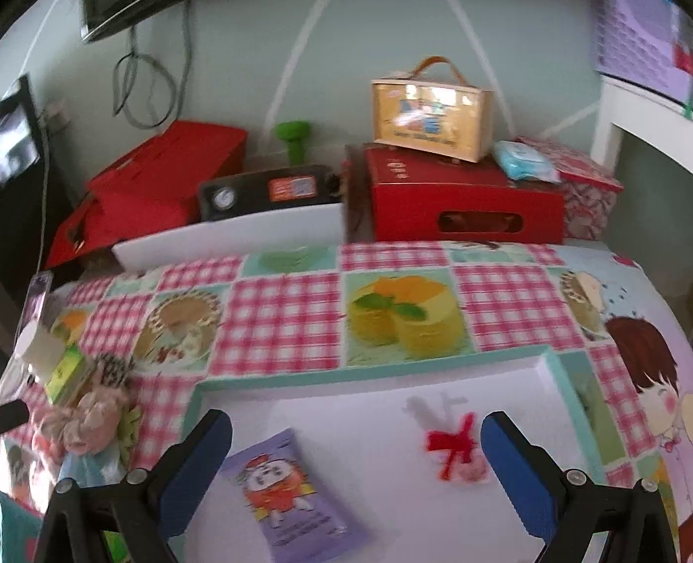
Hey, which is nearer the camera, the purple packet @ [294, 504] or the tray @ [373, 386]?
purple packet
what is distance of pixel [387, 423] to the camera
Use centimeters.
19.8
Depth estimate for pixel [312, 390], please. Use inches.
8.4
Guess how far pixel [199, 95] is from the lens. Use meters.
0.522
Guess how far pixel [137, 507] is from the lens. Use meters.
0.044
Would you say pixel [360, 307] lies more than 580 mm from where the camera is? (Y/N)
N
